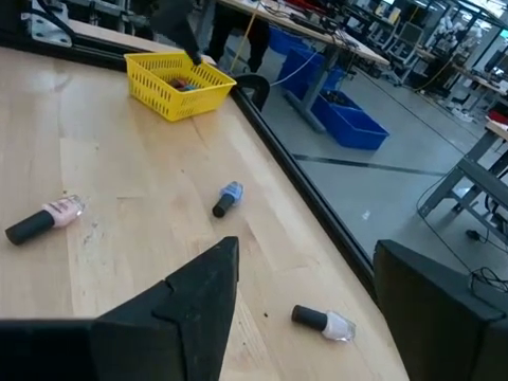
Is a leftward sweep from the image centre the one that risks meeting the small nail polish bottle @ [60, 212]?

yes

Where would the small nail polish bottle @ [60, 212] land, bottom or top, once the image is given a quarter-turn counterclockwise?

bottom

